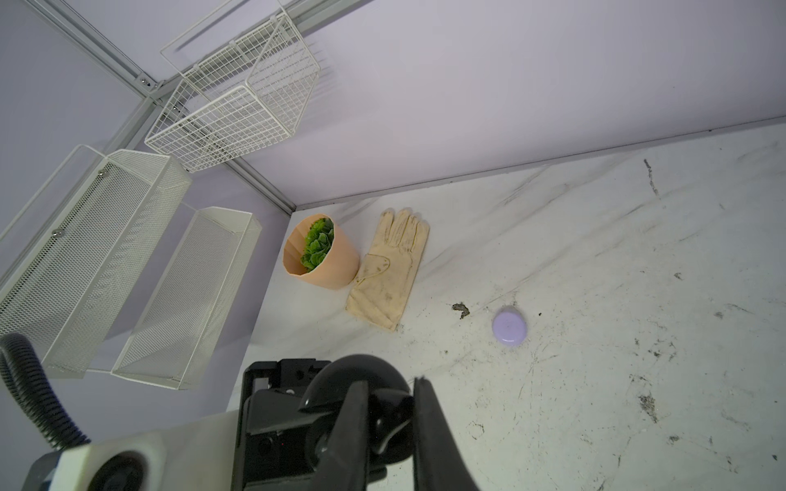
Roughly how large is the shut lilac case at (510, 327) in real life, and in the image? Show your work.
True span: about 5.1 cm
Opposite edges: (498, 340), (522, 316)
Span in pixels = sqrt((522 - 498)^2 + (340 - 316)^2) = 34 px
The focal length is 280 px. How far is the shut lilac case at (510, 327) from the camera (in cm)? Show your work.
Distance = focal length * true span / span in pixels = 280 * 5.1 / 34 = 42.0 cm
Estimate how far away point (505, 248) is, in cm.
50.6
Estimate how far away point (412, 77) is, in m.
0.473
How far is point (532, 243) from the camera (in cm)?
48.8
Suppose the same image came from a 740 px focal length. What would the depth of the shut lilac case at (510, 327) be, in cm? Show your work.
Distance = focal length * true span / span in pixels = 740 * 5.1 / 34 = 111.0 cm
